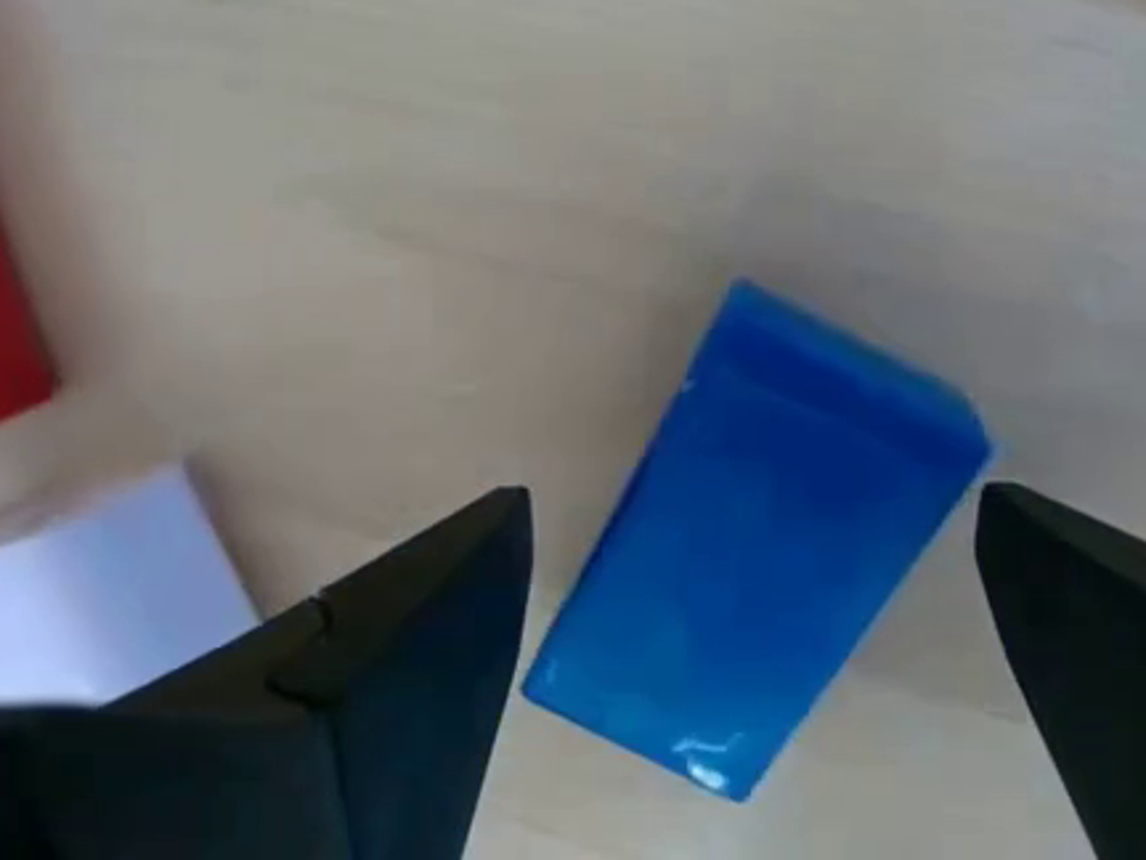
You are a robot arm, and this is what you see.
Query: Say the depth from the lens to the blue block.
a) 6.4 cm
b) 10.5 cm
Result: b) 10.5 cm
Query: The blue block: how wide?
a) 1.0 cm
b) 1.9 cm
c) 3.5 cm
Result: c) 3.5 cm
